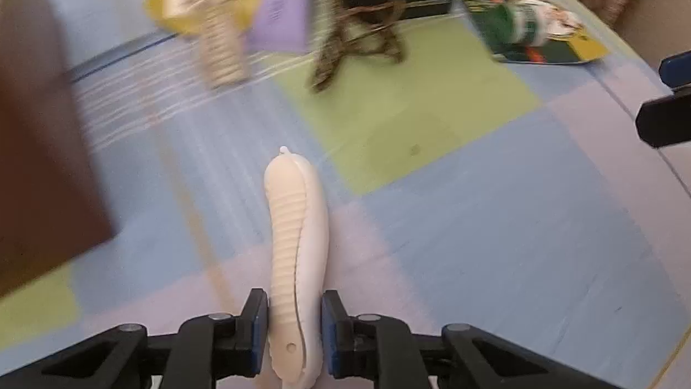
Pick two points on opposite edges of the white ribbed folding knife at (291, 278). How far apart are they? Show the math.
Real size ≈ 2.1 cm
Opposite edges: (270, 279), (325, 278)
Size in pixels = √((325 − 270)² + (279 − 278)²) = 55 px
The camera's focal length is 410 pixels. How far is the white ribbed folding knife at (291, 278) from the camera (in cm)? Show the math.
Distance = focal length × real size / size in pixels = 410 × 2.1 / 55 = 15.7 cm
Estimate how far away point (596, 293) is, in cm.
16.6
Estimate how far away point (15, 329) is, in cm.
16.4
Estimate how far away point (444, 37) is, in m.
0.260
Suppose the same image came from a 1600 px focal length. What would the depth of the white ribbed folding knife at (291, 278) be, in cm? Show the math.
Distance = focal length × real size / size in pixels = 1600 × 2.1 / 55 = 61.1 cm
